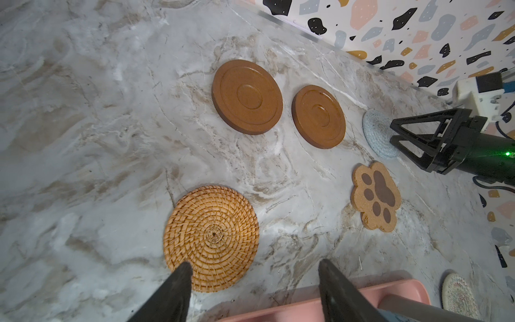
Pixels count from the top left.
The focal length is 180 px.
how far is the rattan coaster at column 211, row 237 off the gripper centerline, left or right? I need it in centimetres. -> 4.8 centimeters left.
How far is it, along the gripper's heading, from the fingertips to the rattan coaster at column 211, row 237? I need it in centimetres. -> 8.5 centimeters.
